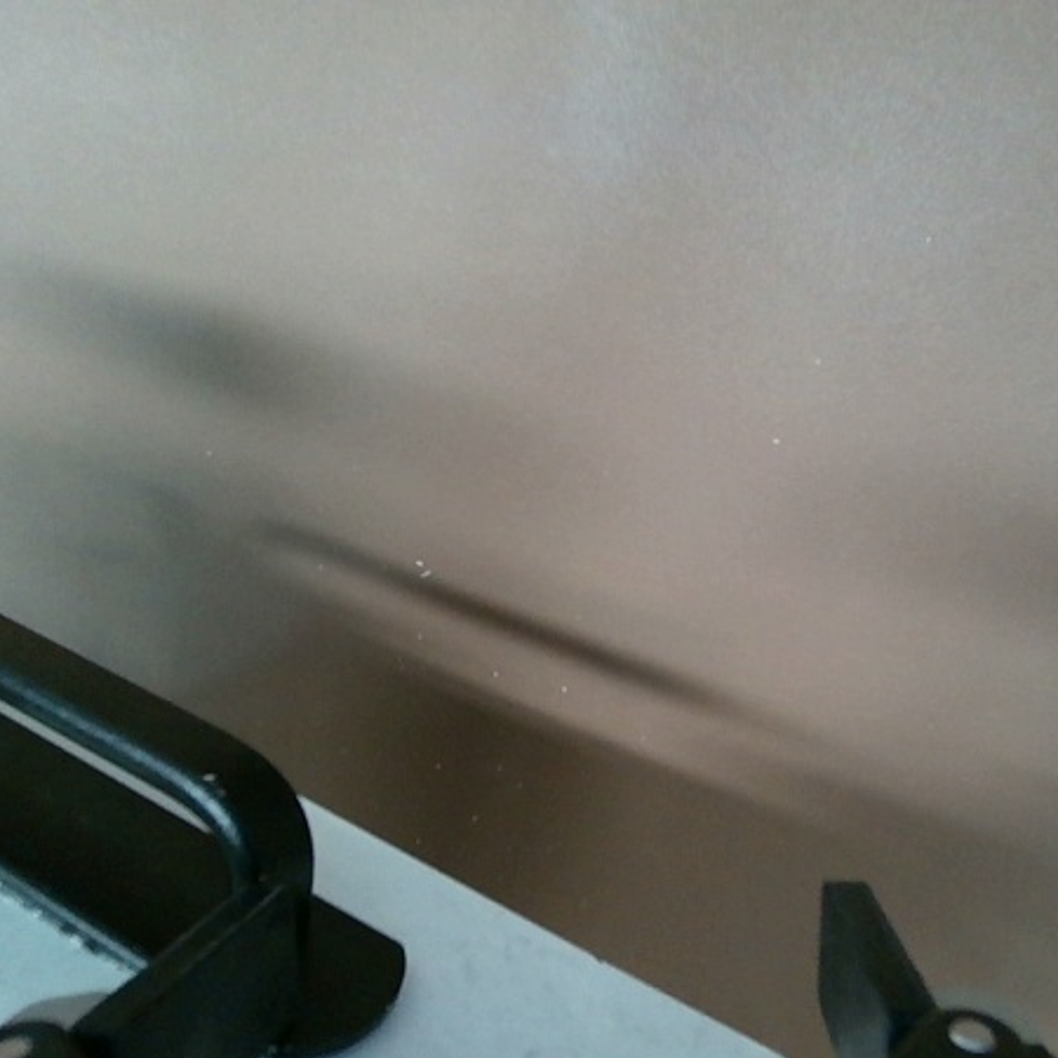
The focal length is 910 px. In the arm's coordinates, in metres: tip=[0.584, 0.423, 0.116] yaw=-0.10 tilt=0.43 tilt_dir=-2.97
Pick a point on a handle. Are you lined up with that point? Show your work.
Handle: at (99, 730)
Where the gripper would land: (740, 690)
Gap right in the picture ≈ -0.059 m
Gap up in the picture ≈ 0.038 m, ignoring height (the point only appears below the landing spot because of the viewpoint)
Picture right, in the arm's axes = (cos(yaw), sin(yaw)) = (cos(-0.10), sin(-0.10)) = (0.995, -0.100)
Picture up, in the arm's axes = (-sin(yaw), cos(yaw)) = (0.100, 0.995)
Move = gap right · picture right + gap up · picture up = -0.059 · (0.995, -0.100) + 0.038 · (0.100, 0.995) = (-0.055, 0.044) m
New position = tip + move = (0.584, 0.423) + (-0.055, 0.044) = (0.529, 0.467) m
Distance to move = √((-0.055)² + 0.044²) = 0.070 m
Lined up (within 0.02 m)? 0.070 ≥ 0.02, so no
